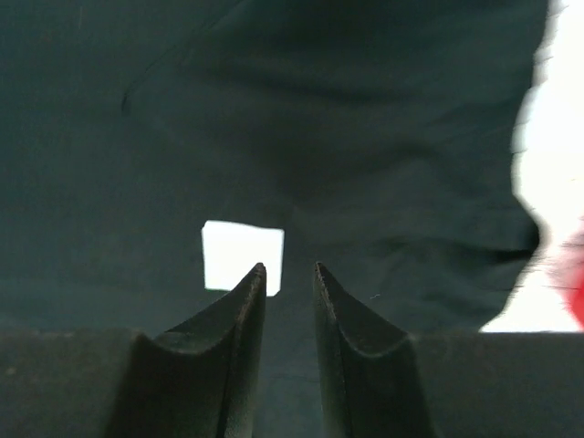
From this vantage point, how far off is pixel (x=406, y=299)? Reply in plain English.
About 23.7 centimeters from the camera.
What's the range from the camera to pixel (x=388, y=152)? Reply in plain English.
The depth is 19.4 centimeters.
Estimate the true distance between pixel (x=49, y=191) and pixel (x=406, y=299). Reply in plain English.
About 24.2 centimeters apart.
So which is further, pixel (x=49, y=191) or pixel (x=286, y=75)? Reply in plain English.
That's pixel (x=49, y=191).
